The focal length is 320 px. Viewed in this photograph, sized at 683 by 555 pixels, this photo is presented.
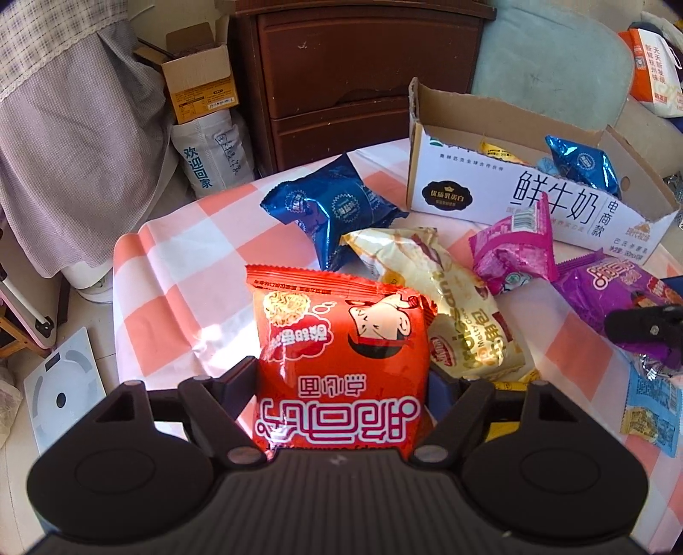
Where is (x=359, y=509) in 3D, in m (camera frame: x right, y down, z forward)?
(0.004, 0.038, 0.045)

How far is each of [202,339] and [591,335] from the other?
29.6 cm

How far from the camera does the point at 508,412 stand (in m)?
0.081

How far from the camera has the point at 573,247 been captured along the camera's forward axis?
24.4 cm

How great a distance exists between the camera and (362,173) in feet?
1.000

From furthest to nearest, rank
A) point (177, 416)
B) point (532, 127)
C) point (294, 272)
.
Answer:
point (532, 127) > point (294, 272) > point (177, 416)

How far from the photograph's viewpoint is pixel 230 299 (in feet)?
0.721

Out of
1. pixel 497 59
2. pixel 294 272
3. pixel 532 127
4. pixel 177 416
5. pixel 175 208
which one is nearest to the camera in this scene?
pixel 177 416

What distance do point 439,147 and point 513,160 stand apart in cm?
9.8

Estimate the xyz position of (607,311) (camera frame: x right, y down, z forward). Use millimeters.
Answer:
(164, 15, 141)

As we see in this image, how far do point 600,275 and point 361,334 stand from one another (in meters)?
0.160

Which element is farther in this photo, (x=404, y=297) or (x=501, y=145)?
(x=501, y=145)

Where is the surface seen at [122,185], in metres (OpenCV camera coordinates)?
(-0.375, -0.177, 0.445)

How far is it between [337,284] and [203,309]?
0.407ft

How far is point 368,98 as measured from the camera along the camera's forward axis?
1.669 feet

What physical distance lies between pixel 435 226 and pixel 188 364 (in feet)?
0.719

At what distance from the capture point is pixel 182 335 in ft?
0.664

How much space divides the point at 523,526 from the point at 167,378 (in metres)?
0.206

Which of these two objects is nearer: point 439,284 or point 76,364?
point 439,284

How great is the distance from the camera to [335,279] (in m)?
0.139

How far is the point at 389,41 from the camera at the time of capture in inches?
16.32

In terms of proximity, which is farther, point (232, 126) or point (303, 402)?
point (232, 126)

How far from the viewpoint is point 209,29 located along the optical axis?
1.817 feet
